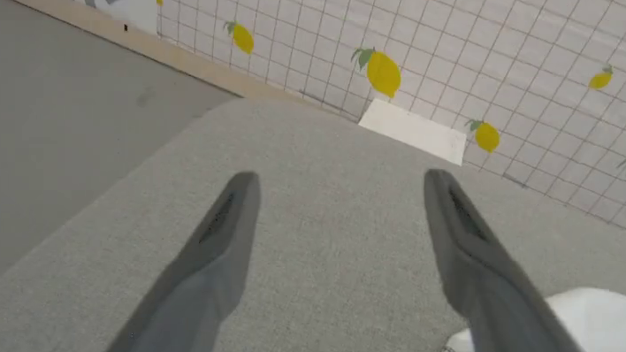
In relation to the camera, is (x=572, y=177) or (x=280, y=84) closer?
(x=572, y=177)

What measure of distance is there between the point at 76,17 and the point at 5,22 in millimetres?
211

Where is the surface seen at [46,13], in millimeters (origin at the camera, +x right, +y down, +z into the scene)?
(-777, -474, 1244)

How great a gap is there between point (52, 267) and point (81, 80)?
3.095 ft

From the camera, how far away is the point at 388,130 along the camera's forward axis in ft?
2.97

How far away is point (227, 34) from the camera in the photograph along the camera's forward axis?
1.04 m

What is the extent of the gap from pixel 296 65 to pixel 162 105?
1.128ft

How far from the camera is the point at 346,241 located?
13.38 inches

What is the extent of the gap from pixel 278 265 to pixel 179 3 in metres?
0.92

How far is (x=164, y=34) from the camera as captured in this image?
111.2cm

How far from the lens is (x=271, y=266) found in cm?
30.8

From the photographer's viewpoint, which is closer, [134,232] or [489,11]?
[134,232]

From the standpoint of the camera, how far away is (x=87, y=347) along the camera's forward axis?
0.797 feet

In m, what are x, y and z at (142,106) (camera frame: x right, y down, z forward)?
(-0.410, -0.169, 1.047)

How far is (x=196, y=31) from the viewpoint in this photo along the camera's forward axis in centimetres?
106.8

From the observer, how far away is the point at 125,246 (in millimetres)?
297

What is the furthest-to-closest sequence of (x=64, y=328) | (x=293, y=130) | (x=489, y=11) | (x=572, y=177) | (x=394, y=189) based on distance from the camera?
(x=572, y=177) → (x=489, y=11) → (x=293, y=130) → (x=394, y=189) → (x=64, y=328)

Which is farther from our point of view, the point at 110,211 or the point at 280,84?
the point at 280,84

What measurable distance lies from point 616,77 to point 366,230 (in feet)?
2.36

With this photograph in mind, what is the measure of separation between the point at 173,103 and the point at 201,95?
0.255 ft

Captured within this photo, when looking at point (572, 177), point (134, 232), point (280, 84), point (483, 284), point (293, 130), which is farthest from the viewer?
point (280, 84)

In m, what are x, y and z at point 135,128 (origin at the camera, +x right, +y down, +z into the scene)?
(-0.400, -0.108, 0.983)

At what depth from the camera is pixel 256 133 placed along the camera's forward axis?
0.44 meters
